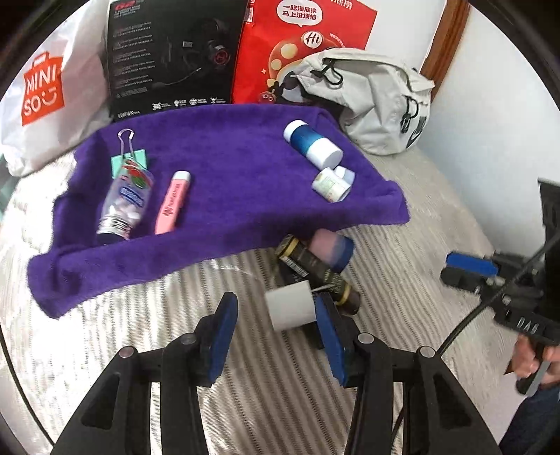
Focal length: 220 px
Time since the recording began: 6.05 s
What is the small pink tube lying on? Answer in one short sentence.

The small pink tube is lying on the purple item.

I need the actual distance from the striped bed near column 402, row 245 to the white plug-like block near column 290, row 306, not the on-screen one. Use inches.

6.5 inches

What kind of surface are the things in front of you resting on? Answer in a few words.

A light wood-grain tabletop

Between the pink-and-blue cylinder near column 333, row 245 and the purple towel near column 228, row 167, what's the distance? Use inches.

5.4 inches

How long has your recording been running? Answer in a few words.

6.05 seconds

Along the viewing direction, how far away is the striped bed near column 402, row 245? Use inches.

8.5 inches

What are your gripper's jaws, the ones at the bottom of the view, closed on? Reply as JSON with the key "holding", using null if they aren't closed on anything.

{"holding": null}

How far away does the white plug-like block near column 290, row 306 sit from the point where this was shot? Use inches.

5.0 inches

